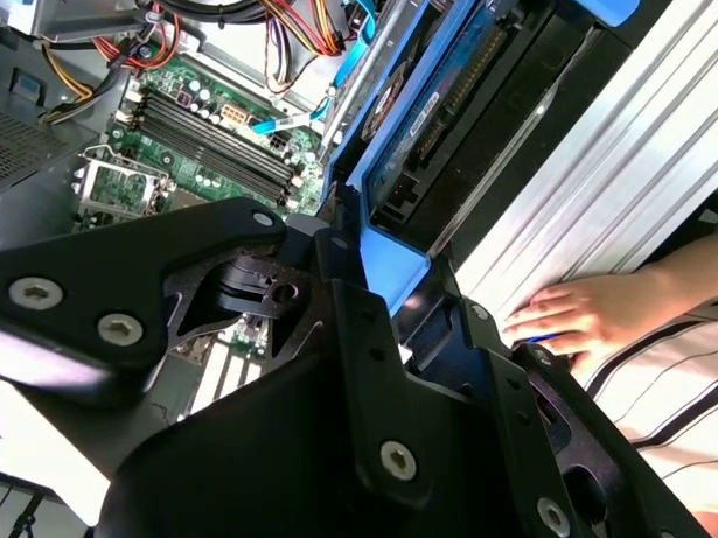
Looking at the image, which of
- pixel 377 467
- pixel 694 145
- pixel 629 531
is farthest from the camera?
pixel 694 145

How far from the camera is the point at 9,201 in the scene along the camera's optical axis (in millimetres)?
292

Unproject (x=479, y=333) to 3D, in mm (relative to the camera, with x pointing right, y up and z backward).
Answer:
(30, -16, -116)

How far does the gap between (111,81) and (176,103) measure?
0.049m

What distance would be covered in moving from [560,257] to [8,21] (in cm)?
46.8

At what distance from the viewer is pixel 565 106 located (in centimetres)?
22.9

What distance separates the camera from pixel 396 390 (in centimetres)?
7.6

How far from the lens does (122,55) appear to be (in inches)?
12.39

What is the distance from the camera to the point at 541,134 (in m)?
0.236

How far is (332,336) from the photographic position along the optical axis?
0.083 metres

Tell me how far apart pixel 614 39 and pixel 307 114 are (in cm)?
20.0

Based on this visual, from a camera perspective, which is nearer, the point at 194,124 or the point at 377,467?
the point at 377,467

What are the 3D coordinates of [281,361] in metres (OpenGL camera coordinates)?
(-0.017, -0.020, -0.102)

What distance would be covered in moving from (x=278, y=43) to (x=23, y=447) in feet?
1.082

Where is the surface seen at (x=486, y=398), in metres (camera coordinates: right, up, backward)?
(0.025, -0.025, -0.091)

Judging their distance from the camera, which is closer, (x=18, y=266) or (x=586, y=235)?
(x=18, y=266)

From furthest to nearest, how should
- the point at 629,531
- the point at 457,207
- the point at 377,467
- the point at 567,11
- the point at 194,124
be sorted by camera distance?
1. the point at 194,124
2. the point at 457,207
3. the point at 567,11
4. the point at 629,531
5. the point at 377,467

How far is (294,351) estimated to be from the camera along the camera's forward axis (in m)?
0.099

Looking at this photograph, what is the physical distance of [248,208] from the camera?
0.355ft

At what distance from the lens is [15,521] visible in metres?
1.246

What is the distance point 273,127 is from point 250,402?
0.298 meters

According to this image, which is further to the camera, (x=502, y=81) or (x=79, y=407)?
(x=502, y=81)

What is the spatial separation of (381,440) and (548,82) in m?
0.110
